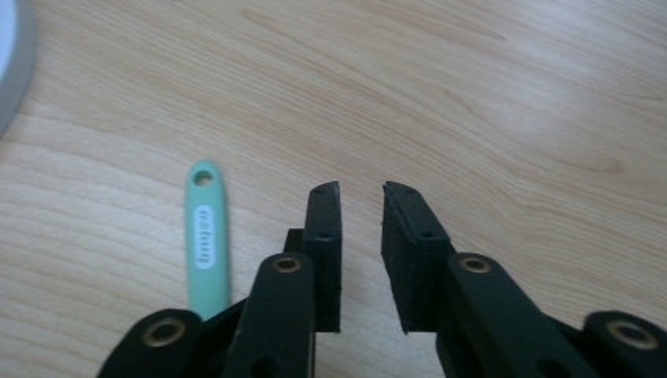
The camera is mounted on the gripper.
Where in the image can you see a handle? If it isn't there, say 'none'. (206, 237)
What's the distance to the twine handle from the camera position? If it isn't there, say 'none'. none
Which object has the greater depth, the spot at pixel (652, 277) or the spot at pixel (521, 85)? The spot at pixel (521, 85).
